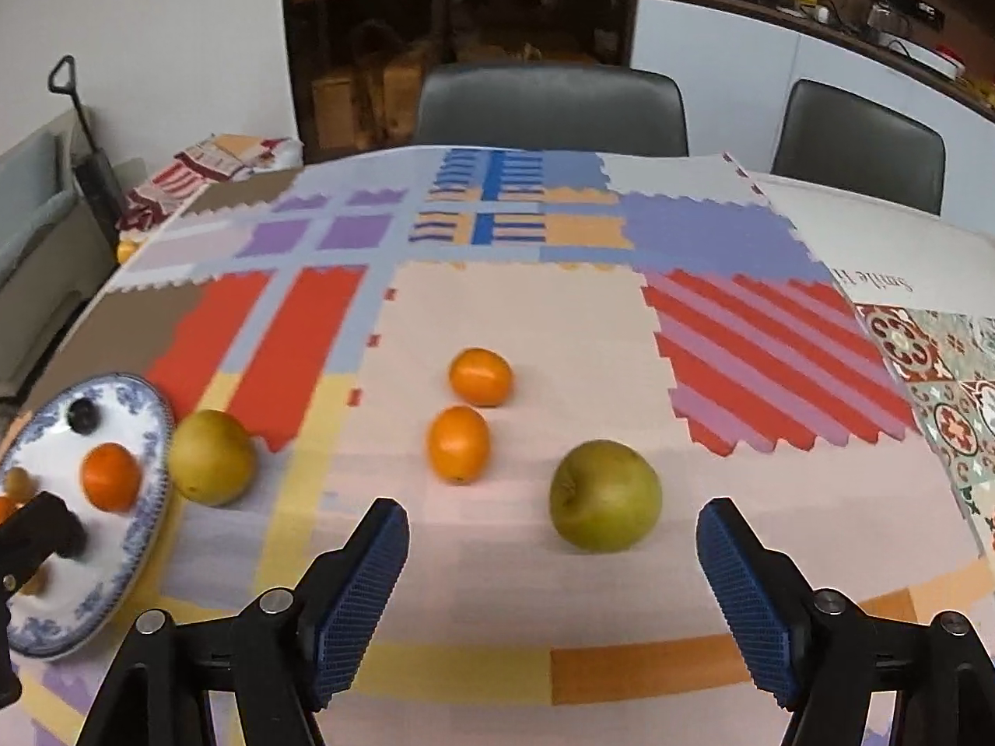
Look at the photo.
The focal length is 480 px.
<question>Is a rightward move in the image the correct choice for getting from the green apple to the yellow pear?</question>
<answer>no</answer>
<question>Moving the yellow pear away from the photo's centre by pulling: which side is the puller on, left or right?</question>
<answer>left</answer>
